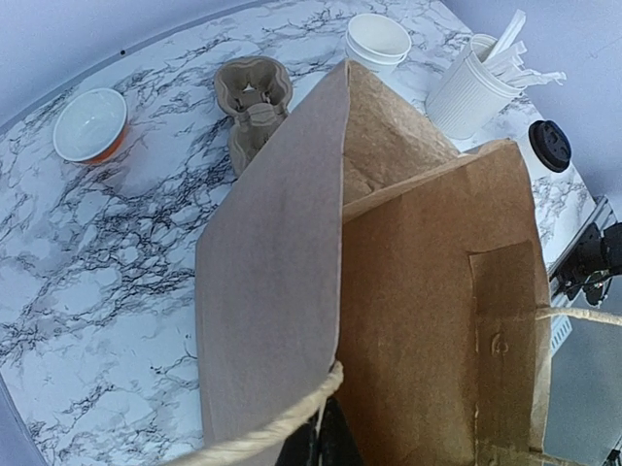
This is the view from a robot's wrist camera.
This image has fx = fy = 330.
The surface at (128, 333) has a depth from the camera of 35.4cm.
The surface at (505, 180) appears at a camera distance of 17.7cm.
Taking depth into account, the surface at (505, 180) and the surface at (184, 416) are 41.3cm apart.
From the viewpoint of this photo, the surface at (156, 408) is 33.8cm away.
